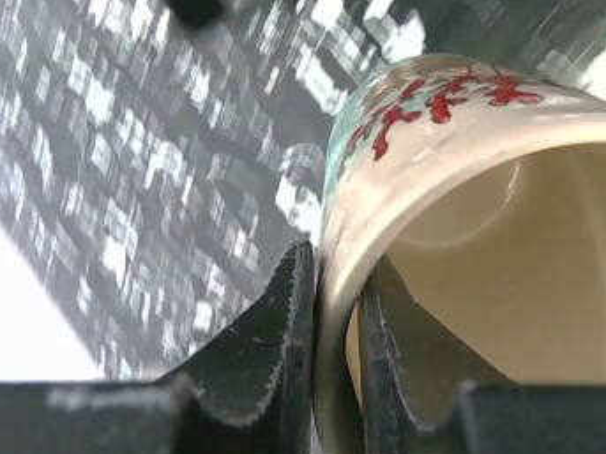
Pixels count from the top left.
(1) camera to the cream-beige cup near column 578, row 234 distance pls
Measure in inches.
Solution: The cream-beige cup near column 578, row 234 sits about 7.7 in away.
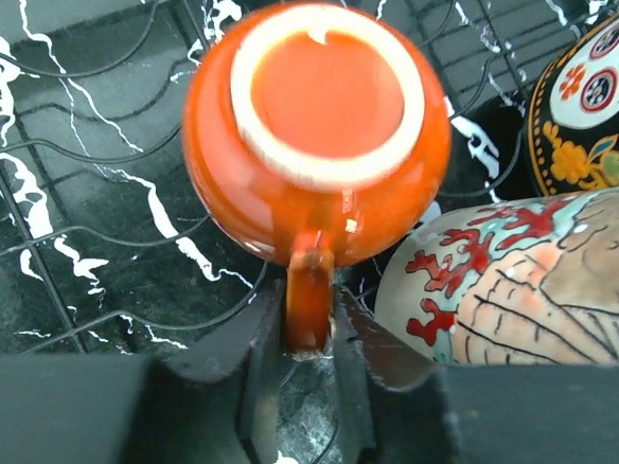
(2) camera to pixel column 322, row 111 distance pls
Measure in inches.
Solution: Pixel column 322, row 111 sits about 4.3 in away.
